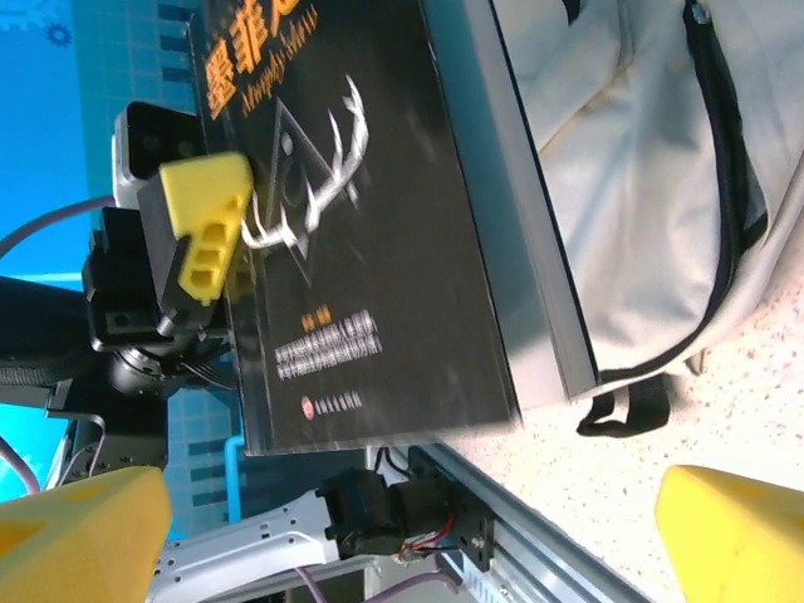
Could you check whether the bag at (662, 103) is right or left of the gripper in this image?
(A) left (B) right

(B) right

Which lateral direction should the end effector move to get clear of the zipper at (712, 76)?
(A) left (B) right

(A) left

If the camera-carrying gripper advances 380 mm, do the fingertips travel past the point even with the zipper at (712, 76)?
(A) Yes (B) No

(A) Yes

